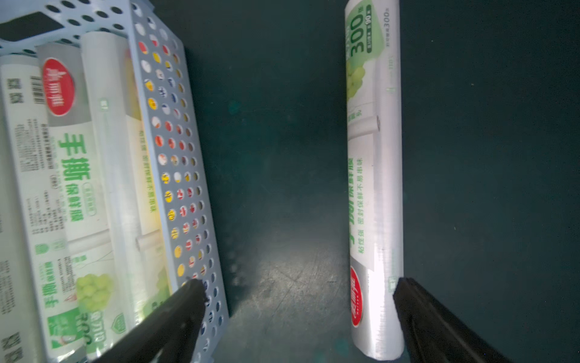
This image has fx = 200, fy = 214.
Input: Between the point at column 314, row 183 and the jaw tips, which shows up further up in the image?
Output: The point at column 314, row 183.
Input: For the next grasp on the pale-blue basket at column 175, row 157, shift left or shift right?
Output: Left.
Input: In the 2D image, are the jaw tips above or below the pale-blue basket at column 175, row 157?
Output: Below.
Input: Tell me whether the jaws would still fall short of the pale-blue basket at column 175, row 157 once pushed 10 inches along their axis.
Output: no
